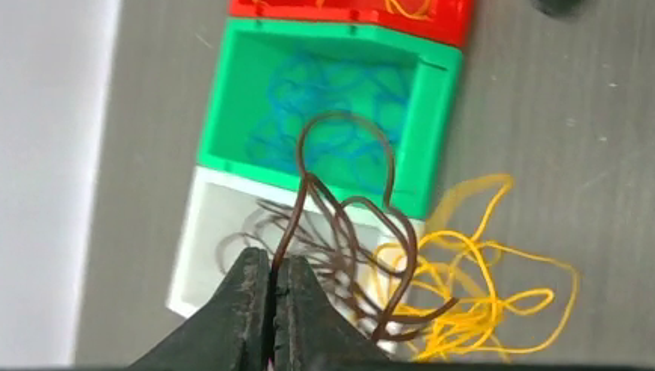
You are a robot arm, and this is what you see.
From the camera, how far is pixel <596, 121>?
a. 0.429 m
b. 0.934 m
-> a.
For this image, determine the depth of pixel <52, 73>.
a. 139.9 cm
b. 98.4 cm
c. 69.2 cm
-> c.
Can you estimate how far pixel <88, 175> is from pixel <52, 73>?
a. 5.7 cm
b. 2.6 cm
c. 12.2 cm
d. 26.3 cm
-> c.
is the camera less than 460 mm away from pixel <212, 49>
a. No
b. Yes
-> a.
